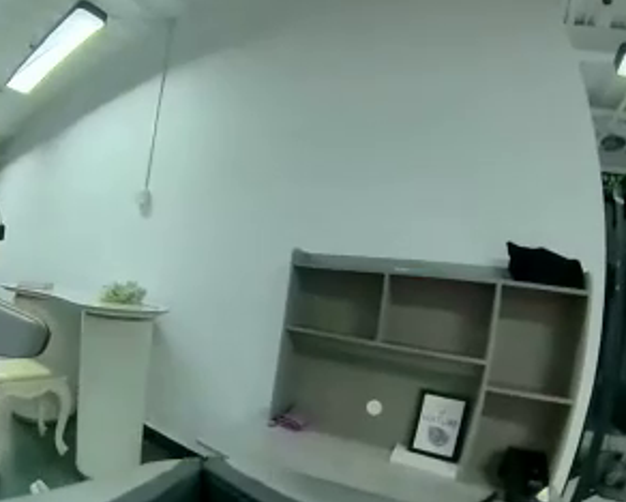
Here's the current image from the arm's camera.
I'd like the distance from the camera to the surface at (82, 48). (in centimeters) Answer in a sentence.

From the viewpoint of this photo, the surface at (82, 48) is 190 centimeters away.

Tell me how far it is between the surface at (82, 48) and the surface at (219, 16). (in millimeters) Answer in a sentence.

Going straight from the surface at (82, 48) to the surface at (219, 16) covers 1232 millimeters.

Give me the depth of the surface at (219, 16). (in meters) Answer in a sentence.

From where the picture was taken, the surface at (219, 16) is about 1.64 meters away.

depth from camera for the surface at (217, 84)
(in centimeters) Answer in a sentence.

The surface at (217, 84) has a depth from the camera of 154 centimeters.

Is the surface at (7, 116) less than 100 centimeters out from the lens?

No.

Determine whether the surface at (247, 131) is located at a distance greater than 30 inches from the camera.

Yes.

